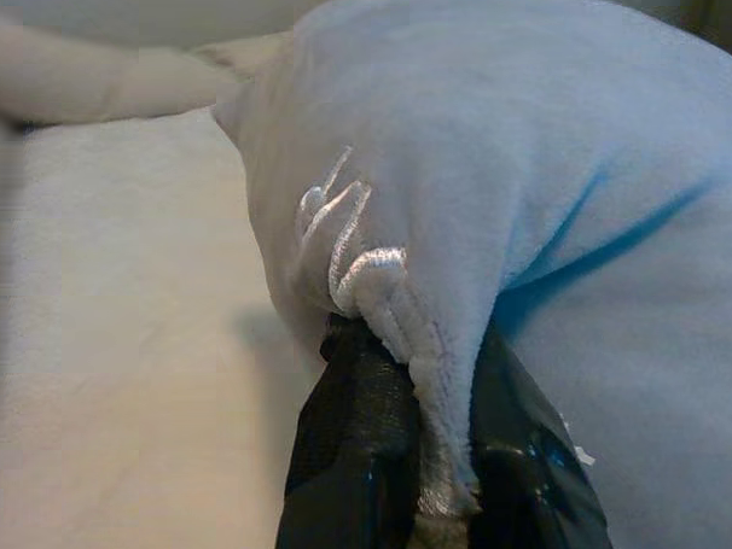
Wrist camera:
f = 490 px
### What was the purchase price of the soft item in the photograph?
The photograph cannot show its price.

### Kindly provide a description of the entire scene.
A pale, plush fabric item fills much of the view, with its edge held between two dark jaws at the bottom of the image. Beneath and to the left lies a cream-coloured surface, and a rounded beige form is visible at the upper left. Deep folds on the right side of the item appear a stronger blue.

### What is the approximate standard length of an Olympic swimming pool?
An Olympic swimming pool is 50 metres long.

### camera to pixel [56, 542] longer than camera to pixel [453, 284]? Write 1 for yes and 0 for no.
1

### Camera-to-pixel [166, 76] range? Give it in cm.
100.2 cm

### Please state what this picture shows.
The picture shows a black two-jawed gripper pinching the edge of a soft, pale blue-grey fabric item with shiny, light-coloured stitching.

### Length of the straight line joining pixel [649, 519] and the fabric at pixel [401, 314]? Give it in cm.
5.3 cm

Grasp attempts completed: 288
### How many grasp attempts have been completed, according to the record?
A total of 288 grasp attempts have been completed.

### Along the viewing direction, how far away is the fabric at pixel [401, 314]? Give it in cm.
6.8 cm

